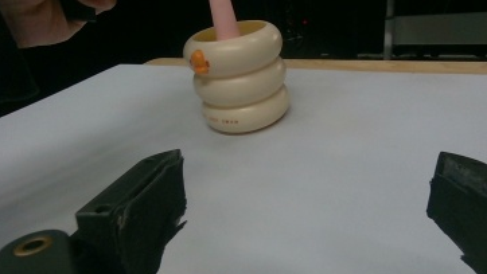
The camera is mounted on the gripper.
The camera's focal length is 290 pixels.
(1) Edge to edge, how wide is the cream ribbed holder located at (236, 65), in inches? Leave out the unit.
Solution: 3.7
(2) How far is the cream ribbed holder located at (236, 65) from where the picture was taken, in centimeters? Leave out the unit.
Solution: 27.1
